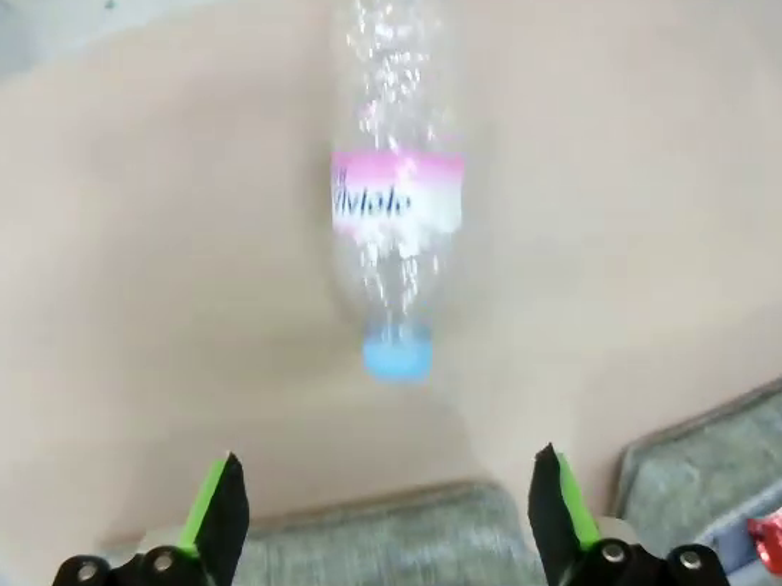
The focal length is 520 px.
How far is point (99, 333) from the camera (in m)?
0.25
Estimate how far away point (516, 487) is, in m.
0.29
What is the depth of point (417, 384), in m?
0.27
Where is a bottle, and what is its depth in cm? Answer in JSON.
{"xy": [398, 165], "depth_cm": 18.8}
